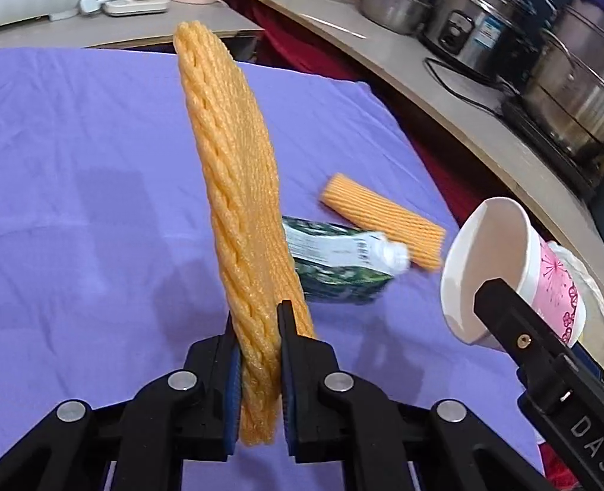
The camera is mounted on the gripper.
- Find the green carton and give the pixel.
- (337, 267)
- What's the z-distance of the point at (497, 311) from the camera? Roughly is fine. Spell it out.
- Thirteen centimetres.
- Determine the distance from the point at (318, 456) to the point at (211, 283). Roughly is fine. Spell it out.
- Twenty-one centimetres.
